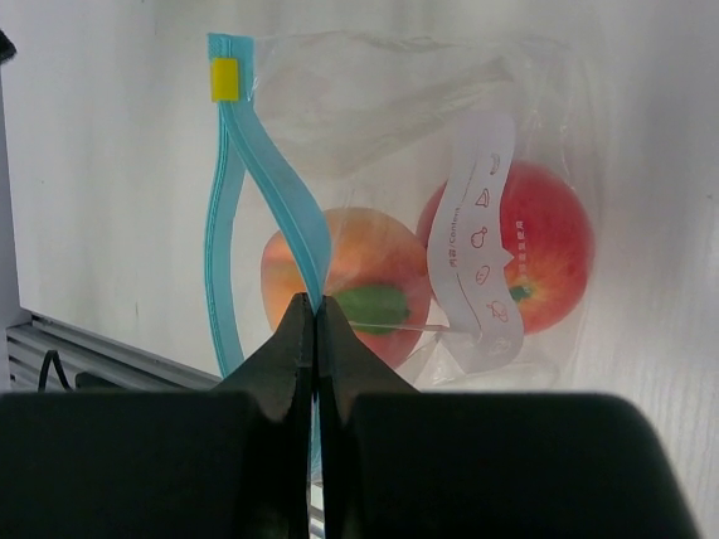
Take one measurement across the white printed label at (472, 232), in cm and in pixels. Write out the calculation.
Physical size ≈ 15.1 cm
Edge pixels: (467, 114), (479, 370)
Apparent size = sqrt((479 - 467)^2 + (370 - 114)^2) = 256 px
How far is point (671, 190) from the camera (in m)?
0.233
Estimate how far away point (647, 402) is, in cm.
24.9
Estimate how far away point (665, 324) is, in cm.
24.1
